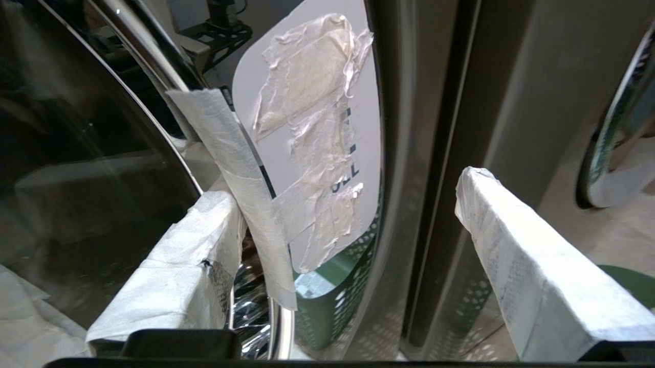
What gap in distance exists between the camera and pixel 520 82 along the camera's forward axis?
0.628 ft

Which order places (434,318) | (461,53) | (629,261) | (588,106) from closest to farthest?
1. (461,53)
2. (588,106)
3. (434,318)
4. (629,261)

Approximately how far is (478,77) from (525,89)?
0.104ft

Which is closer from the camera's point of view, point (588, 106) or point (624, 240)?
point (588, 106)

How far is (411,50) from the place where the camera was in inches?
6.87

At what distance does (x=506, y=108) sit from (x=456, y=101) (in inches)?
1.20

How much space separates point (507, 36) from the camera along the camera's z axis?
0.568ft

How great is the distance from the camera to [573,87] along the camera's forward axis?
213mm

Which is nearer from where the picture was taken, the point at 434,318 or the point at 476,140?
the point at 476,140

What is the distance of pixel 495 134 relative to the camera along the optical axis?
0.700 ft

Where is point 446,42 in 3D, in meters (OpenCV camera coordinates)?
(0.063, -0.078, 0.177)

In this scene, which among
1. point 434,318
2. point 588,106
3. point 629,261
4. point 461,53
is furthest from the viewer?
point 629,261

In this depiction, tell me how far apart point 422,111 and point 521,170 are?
0.108 metres

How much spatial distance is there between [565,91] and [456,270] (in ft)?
0.610

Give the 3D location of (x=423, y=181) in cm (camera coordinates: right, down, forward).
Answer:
(7.0, -0.5, 24.6)

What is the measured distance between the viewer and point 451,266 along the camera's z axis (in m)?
0.320

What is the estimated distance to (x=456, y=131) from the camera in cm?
21.8

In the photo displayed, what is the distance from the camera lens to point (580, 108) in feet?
0.756

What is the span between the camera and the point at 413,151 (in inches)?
8.86

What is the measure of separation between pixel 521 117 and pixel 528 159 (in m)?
0.051

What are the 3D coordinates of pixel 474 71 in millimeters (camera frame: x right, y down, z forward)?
(83, -67, 189)

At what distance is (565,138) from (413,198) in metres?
0.123

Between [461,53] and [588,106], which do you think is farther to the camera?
[588,106]
